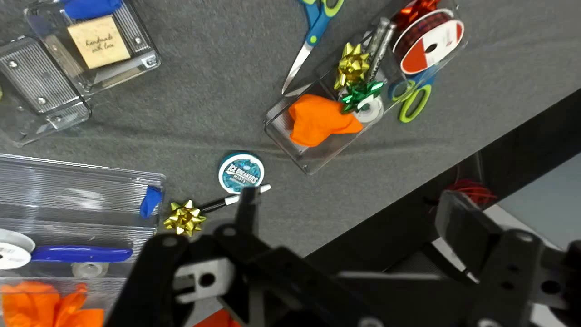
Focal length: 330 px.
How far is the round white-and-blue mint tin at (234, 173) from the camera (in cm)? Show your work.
Physical size ≈ 7.9 cm
Edge pixels: (219, 180), (262, 163)
Apparent size = √((262 − 219)² + (180 − 163)²) = 46 px
Depth = focal length × physical size ÷ apparent size = 330 × 7.9 ÷ 46 = 56.7 cm
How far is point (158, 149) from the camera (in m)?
0.520
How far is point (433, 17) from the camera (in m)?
0.467
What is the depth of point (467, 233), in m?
0.136
